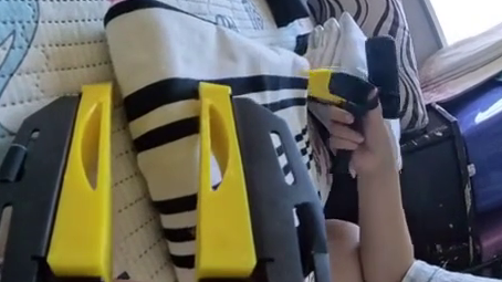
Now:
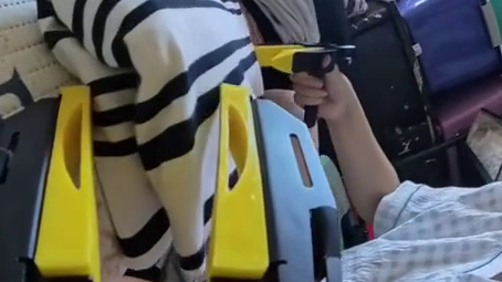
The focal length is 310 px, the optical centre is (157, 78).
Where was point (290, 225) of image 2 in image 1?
moved
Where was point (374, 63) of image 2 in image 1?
[427, 180]
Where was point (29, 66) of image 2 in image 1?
out of view
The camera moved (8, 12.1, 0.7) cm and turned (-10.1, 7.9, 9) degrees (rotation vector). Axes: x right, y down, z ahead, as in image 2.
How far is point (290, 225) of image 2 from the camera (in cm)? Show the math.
Match in image 1: it moved, so can't triangulate
Depth by eye ~ 6.8 cm
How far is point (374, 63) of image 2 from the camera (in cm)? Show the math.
Match in image 1: (427, 180)
Lens distortion: too large to triangulate
Depth by eye ~ 103.5 cm
